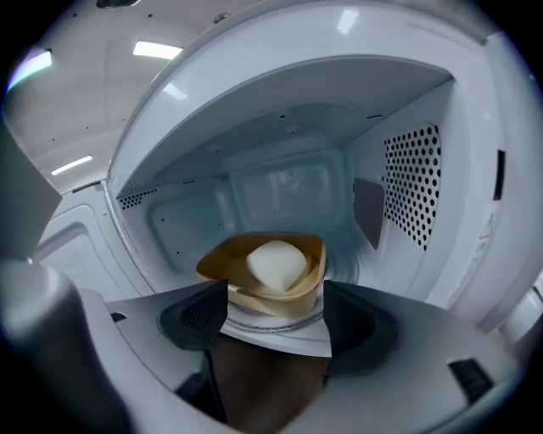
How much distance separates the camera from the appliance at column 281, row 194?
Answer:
28.5 cm
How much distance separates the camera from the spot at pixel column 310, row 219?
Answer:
27.9 cm
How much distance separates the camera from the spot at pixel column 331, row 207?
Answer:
25.6 cm
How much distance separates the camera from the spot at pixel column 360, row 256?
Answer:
16.3 cm
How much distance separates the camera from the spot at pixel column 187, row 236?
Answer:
20.9 cm
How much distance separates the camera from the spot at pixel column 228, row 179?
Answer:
30.0 cm
